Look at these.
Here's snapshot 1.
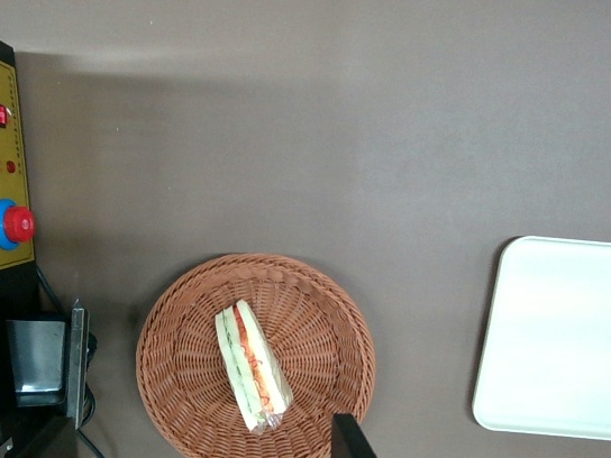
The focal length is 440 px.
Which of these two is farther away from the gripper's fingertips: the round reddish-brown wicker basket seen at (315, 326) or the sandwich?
The round reddish-brown wicker basket.

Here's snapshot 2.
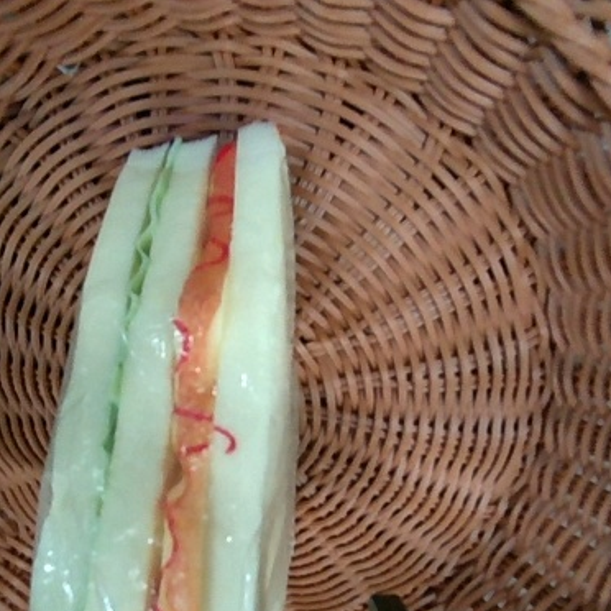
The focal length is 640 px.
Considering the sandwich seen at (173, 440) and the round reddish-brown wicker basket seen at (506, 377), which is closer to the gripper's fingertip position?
The sandwich.

